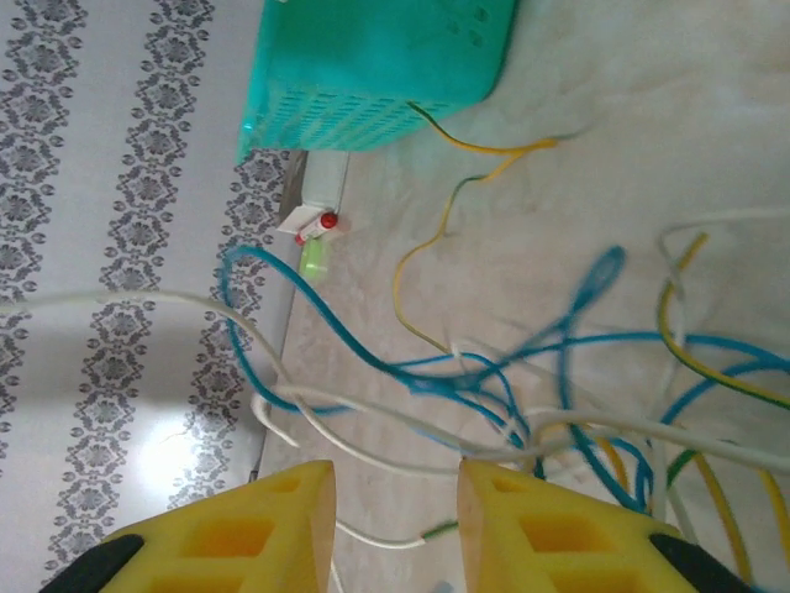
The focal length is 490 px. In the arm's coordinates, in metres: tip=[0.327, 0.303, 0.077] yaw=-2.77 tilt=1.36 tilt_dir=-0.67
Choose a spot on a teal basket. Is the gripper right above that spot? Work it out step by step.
Teal basket: at (370, 50)
Where the gripper would land: (641, 504)
Offset right in the picture ≈ -0.010 m
Offset up in the picture ≈ 0.158 m
Picture right, in the arm's axes = (cos(yaw), sin(yaw)) = (cos(-2.77), sin(-2.77)) = (-0.932, -0.363)
Picture up, in the arm's axes = (-sin(yaw), cos(yaw)) = (0.363, -0.932)
Move = offset right × picture right + offset up × picture up = -0.010 × (-0.932, -0.363) + 0.158 × (0.363, -0.932) = (0.067, -0.144) m
New position = tip + move = (0.327, 0.303) + (0.067, -0.144) = (0.394, 0.159) m
Length of the move = √(0.067² + (-0.144)²) = 0.159 m
Lined up (within 0.02 m)? 0.159 ≥ 0.02, so no
